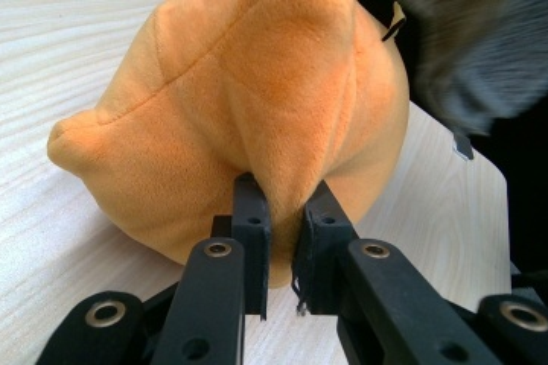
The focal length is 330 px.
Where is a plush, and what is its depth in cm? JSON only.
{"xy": [258, 87], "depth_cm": 8.2}
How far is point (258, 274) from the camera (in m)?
0.081
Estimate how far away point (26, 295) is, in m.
0.127
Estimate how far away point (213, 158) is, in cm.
9.8
